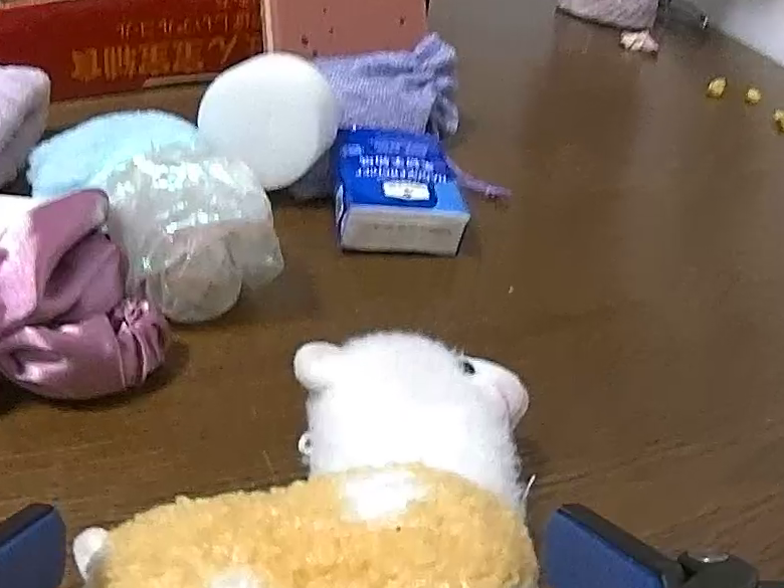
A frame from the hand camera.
The cardboard box near (x=163, y=5) is placed, relative to the blue tissue pack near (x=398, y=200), to the left in this shot.
Toward the blue tissue pack, the cardboard box near (x=163, y=5) must move in the image in this vertical direction: down.
